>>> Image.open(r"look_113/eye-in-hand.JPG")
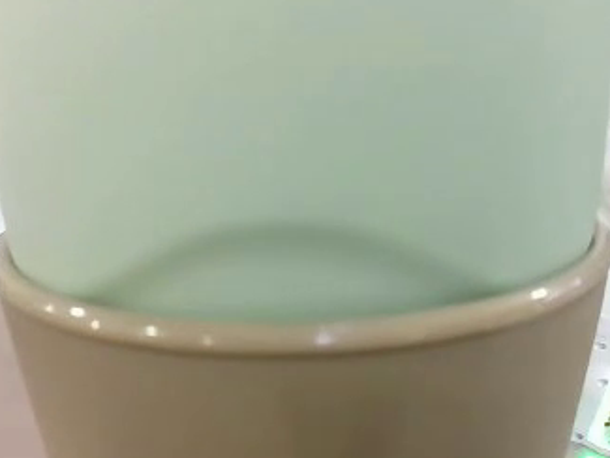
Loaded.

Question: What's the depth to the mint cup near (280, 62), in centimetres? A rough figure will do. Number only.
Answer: 6

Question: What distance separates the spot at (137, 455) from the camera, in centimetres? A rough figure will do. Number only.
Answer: 7

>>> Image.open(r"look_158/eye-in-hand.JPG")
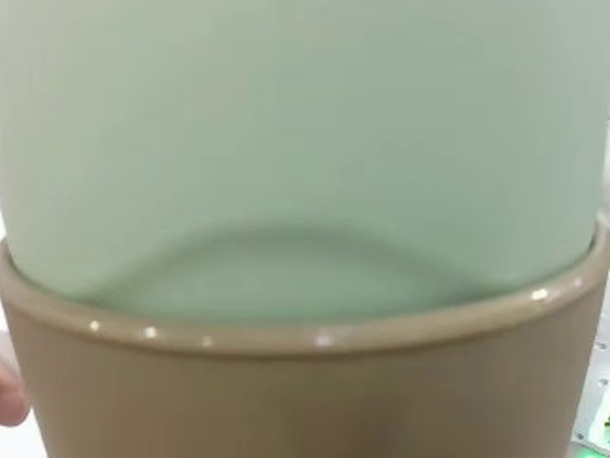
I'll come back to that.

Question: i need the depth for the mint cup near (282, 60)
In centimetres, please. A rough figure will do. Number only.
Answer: 5

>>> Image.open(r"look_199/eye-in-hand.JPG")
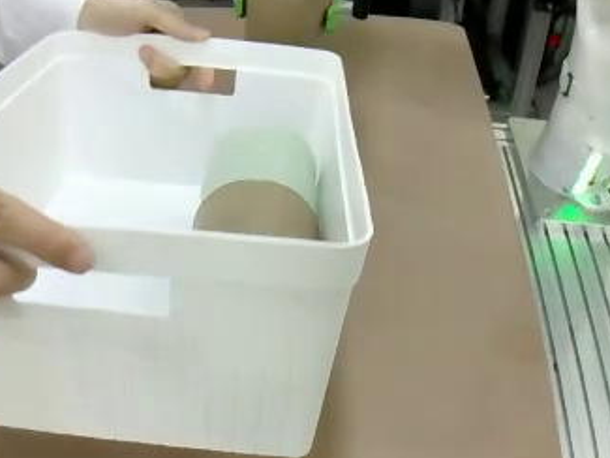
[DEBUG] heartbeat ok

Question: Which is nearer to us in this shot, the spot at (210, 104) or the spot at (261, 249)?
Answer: spot at (261, 249)

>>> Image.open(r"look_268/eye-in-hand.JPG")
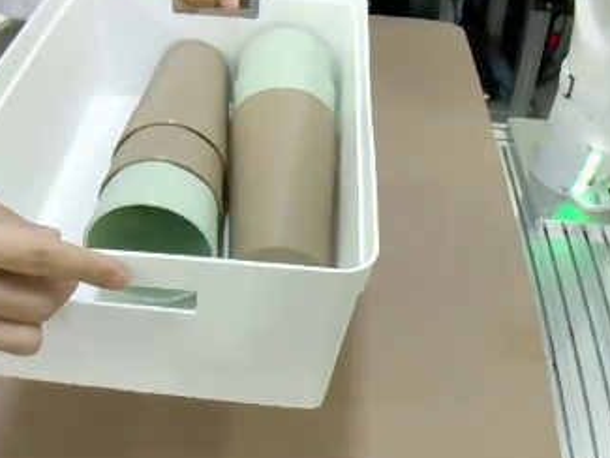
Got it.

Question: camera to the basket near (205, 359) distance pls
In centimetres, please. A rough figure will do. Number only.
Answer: 37

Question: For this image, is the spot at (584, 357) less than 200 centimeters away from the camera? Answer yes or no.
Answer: yes

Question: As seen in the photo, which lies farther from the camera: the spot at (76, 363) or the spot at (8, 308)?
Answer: spot at (76, 363)

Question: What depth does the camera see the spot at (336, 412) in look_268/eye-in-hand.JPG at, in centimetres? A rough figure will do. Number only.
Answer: 53

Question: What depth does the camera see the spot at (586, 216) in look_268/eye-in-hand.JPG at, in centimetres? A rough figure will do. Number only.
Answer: 93

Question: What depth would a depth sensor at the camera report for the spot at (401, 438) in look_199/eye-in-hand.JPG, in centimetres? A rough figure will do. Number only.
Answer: 52

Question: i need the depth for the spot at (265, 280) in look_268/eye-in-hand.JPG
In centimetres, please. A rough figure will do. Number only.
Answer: 32

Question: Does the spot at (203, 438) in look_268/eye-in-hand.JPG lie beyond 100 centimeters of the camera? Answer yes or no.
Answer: no

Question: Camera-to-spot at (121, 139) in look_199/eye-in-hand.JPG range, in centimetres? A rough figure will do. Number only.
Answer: 55

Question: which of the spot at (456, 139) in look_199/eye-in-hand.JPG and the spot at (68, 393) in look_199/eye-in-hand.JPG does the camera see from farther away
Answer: spot at (456, 139) in look_199/eye-in-hand.JPG

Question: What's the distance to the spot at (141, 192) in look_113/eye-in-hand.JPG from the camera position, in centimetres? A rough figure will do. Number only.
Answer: 6

